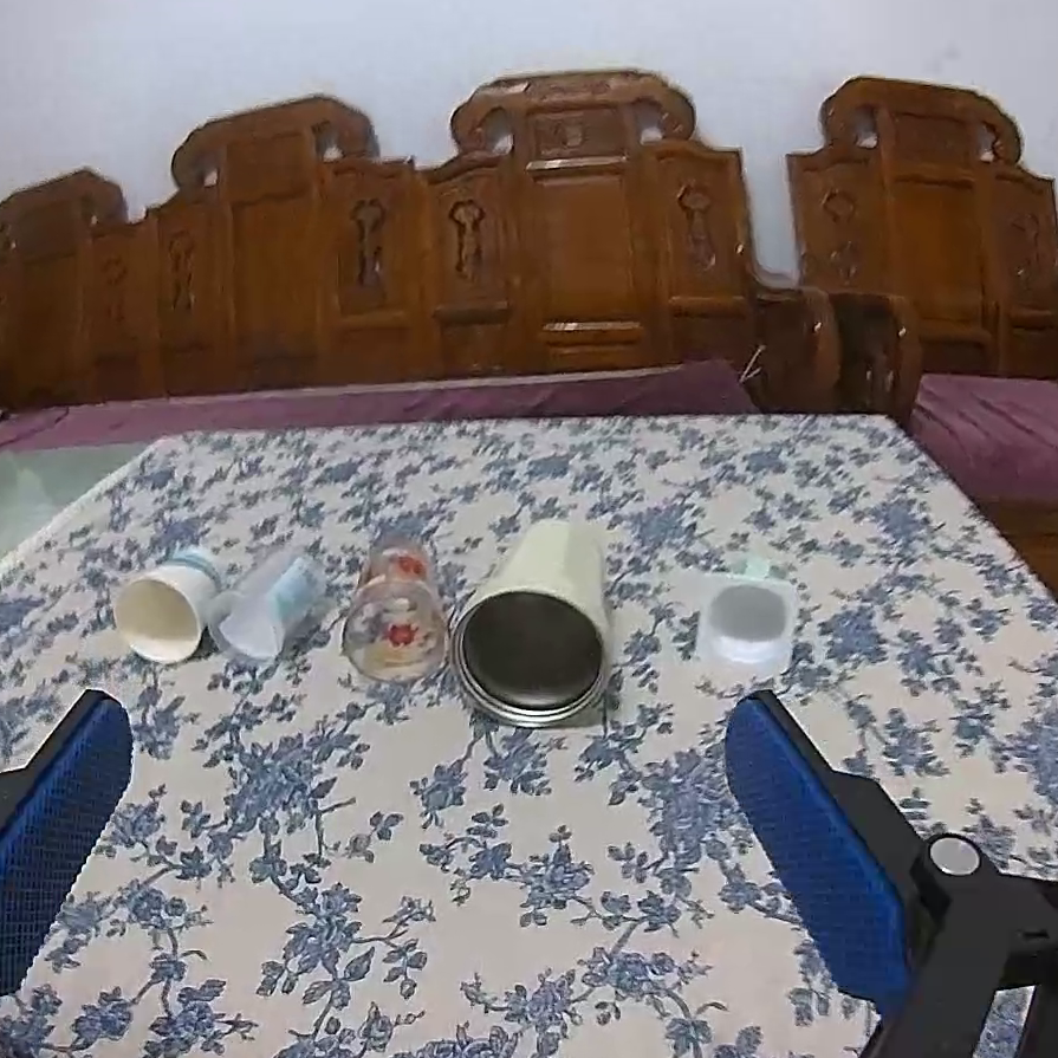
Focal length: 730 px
Q: After a horizontal flip of the picture, would the cream steel-lined mug sit further to the right or left than the small white cup at [748, 620]?
A: Right
Q: To swap the white paper cup at [163, 608] and the cream steel-lined mug, which way should someone at the camera slide the white paper cup at [163, 608], left or right?
A: Right
Q: If a robot misplaced the white paper cup at [163, 608] onto the small white cup at [748, 620]'s location, which direction in the image fixes it, right or left?
A: Left
